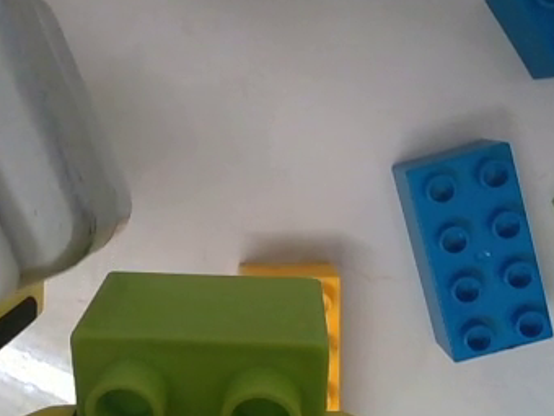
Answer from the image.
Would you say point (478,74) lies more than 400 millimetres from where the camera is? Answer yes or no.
No.
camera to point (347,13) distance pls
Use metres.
The camera is 0.210 metres from point (347,13).
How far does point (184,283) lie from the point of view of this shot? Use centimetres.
About 9.0 centimetres.
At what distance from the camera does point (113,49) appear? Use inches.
About 8.1 inches from the camera.
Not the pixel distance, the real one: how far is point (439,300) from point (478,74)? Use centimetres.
Around 7.4 centimetres, point to point.
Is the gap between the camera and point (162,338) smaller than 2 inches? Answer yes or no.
No.
